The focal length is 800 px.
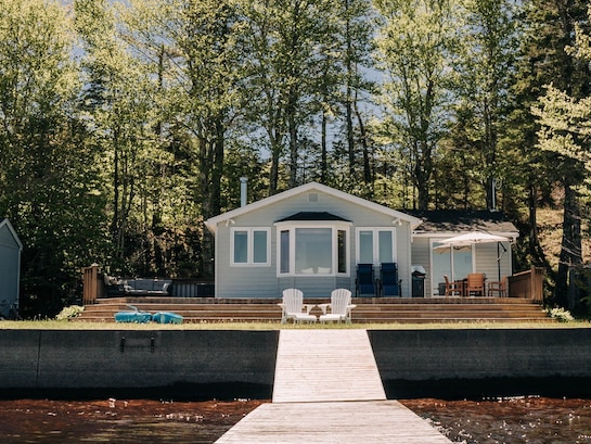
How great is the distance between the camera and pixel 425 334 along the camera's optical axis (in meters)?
17.4

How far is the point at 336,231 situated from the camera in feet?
93.1

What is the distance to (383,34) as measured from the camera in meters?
38.4

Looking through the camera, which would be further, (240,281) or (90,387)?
(240,281)

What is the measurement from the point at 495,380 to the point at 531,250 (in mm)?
23127

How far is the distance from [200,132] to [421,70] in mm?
10980

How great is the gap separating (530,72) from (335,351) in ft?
82.2

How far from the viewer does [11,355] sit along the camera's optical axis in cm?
1796

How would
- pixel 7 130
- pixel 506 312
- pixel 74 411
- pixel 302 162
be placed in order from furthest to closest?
pixel 302 162
pixel 7 130
pixel 506 312
pixel 74 411

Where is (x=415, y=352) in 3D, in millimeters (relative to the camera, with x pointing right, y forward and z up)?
(2594, 17290, -2791)

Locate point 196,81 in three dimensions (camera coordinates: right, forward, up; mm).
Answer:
(-4501, 36528, 6405)

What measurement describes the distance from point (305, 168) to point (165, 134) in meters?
7.68

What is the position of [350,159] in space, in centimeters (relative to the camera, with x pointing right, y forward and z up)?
(301, 4336, 343)

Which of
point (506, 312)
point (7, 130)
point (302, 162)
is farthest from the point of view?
point (302, 162)

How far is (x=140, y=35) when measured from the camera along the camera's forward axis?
37.3m

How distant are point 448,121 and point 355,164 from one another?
23.5 ft

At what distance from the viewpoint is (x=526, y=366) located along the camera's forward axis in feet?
57.1

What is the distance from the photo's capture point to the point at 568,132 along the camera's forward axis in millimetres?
34720

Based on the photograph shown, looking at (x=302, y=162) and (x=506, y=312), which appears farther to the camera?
(x=302, y=162)

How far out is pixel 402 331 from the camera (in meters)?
17.6

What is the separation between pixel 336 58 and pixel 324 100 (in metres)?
2.20

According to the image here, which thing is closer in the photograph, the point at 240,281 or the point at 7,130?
the point at 240,281

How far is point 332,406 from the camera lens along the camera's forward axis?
41.7ft
